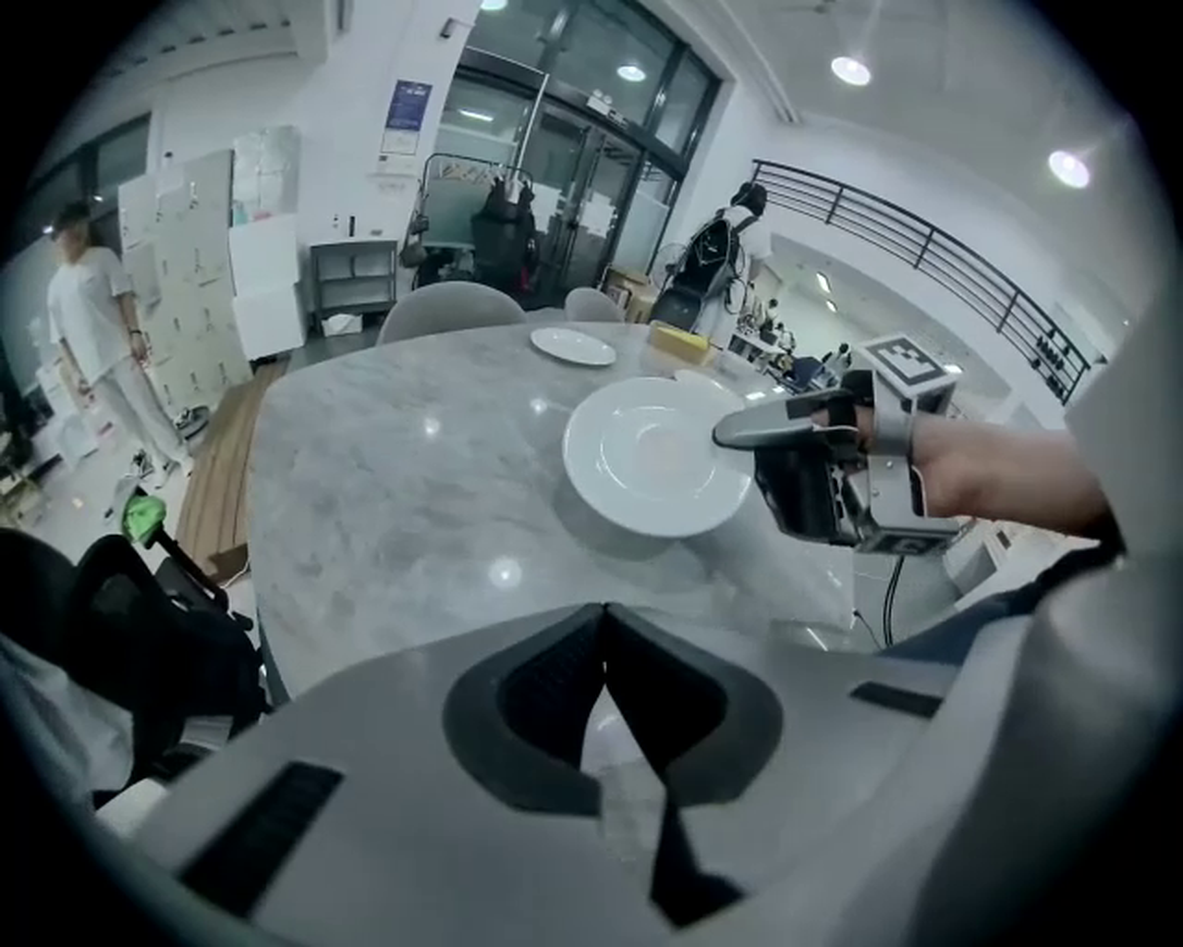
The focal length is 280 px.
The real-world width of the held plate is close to 123 mm.
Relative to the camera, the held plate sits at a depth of 217 mm.
